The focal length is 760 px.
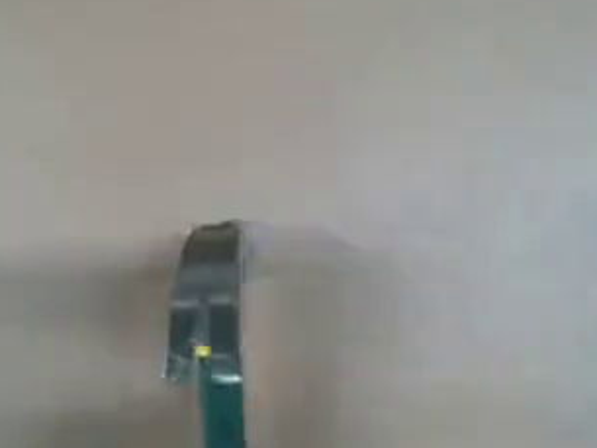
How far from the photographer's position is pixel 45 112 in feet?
1.09

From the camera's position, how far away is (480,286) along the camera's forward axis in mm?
326

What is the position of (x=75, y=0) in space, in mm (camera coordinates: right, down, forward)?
(-99, -99, 335)

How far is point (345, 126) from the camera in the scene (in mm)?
330

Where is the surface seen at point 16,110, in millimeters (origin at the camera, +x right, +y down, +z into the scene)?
(-126, -51, 332)

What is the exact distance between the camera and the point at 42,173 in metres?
0.33

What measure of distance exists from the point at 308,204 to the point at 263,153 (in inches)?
1.16

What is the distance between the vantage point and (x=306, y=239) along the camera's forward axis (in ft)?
1.07

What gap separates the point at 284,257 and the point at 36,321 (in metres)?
0.11

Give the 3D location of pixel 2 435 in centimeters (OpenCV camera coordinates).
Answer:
(-13.1, 9.4, 32.3)

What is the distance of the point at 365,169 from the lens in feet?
1.08

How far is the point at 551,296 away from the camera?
325 mm

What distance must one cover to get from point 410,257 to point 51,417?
0.17 metres

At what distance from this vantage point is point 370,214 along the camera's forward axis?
0.33 metres

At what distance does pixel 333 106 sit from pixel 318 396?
12.5cm

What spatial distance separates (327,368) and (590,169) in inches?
5.48

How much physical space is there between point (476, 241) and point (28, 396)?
20.6cm

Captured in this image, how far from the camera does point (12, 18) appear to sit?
33.4 cm
